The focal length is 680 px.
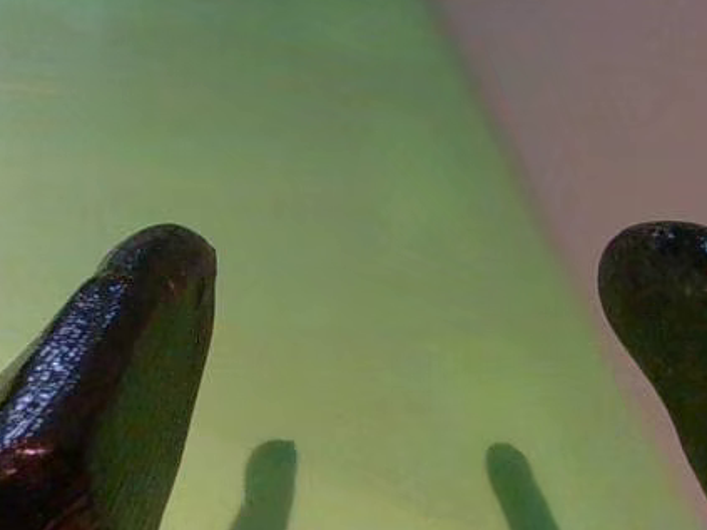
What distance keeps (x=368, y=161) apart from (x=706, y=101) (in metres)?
0.149

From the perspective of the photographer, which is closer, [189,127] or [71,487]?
[71,487]

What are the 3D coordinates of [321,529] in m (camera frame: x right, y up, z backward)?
(-0.009, -0.075, -0.200)

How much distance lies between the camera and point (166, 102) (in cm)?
32.6

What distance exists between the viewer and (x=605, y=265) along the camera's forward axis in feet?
0.344

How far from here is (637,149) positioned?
0.277m

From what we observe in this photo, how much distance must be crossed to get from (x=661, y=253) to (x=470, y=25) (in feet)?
1.270

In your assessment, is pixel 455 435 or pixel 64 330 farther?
pixel 455 435

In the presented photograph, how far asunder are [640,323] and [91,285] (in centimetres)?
7.3

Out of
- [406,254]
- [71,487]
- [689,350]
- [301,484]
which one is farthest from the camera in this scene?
[406,254]

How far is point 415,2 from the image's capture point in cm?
46.4

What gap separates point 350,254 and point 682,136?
0.137 meters

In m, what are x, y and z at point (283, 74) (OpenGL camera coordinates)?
(-0.038, 0.104, -0.363)

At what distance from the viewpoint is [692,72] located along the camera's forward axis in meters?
0.245

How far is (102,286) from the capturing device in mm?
79

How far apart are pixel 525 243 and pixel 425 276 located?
2.23 inches

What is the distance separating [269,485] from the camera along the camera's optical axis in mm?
206

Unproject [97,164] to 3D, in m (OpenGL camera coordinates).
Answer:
(-0.107, 0.043, -0.286)

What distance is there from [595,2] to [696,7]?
0.069 meters

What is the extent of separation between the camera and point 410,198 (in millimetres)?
311

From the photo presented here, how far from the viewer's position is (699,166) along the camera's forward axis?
24.2cm

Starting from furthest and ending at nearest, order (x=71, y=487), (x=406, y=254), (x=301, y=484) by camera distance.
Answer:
(x=406, y=254)
(x=301, y=484)
(x=71, y=487)

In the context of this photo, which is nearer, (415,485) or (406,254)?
(415,485)
